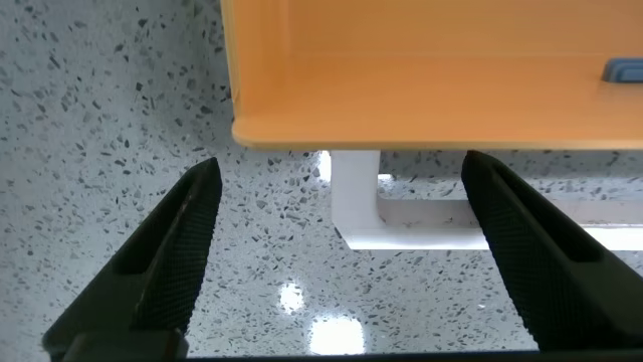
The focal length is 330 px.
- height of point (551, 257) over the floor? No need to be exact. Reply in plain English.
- Its height is 69 millimetres.
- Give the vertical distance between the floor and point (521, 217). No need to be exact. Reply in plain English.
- It's 54 millimetres up.
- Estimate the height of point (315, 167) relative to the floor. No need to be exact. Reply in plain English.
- It's 0 millimetres up.
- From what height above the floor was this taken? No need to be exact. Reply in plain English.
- The camera is at 122 millimetres.
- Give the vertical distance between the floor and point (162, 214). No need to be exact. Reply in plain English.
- It's 52 millimetres up.
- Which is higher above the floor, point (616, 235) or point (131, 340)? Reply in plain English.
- Point (131, 340) is higher.
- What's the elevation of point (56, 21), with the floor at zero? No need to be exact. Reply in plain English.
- Its height is 0 millimetres.
